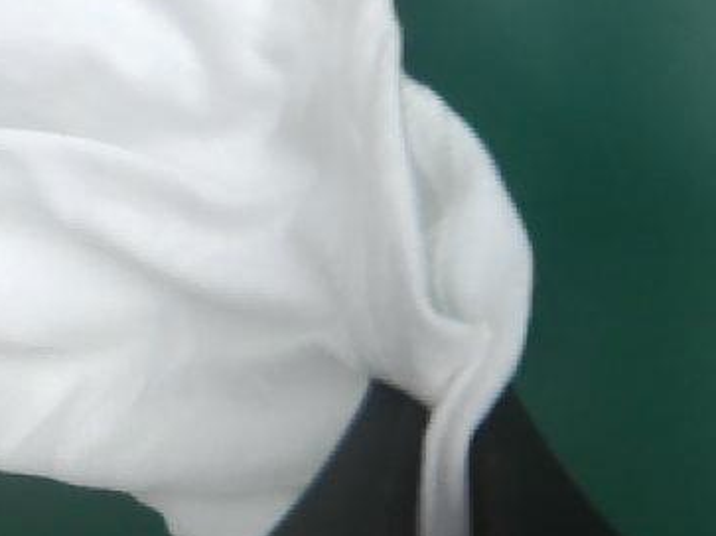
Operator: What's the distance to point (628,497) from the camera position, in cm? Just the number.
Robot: 20
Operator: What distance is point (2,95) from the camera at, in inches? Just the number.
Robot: 7
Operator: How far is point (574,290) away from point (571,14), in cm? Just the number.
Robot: 5
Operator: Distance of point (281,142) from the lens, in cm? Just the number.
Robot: 17
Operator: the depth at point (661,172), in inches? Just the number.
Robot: 7
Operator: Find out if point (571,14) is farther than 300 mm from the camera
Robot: no
